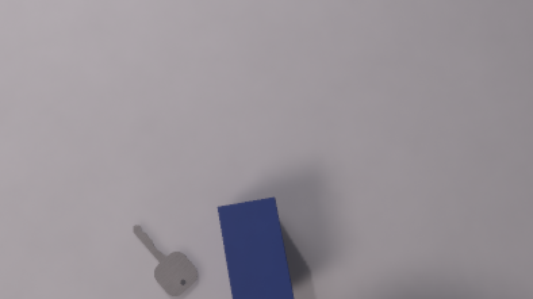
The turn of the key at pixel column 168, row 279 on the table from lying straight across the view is 47 deg.
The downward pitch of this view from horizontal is 79 deg.
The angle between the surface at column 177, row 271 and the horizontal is 0 deg.
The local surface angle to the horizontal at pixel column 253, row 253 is 0 deg.
